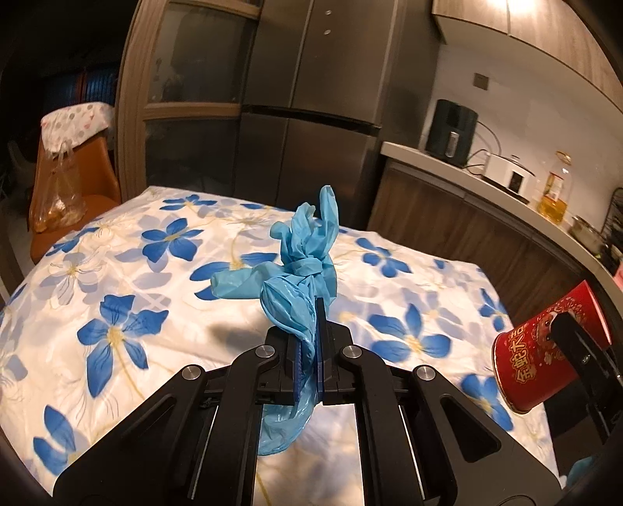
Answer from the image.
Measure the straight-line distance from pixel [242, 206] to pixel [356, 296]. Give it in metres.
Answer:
Around 0.273m
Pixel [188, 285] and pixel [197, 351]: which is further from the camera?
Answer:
Pixel [188, 285]
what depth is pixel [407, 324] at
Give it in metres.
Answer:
Around 0.239m
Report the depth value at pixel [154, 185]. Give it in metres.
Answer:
Around 0.917m
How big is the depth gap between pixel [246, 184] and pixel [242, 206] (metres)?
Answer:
Around 0.709m
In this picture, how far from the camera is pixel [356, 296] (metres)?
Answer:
Around 0.267m
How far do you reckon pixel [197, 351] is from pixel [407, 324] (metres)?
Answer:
Around 0.214m
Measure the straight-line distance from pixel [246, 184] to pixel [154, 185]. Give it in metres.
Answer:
Around 0.465m
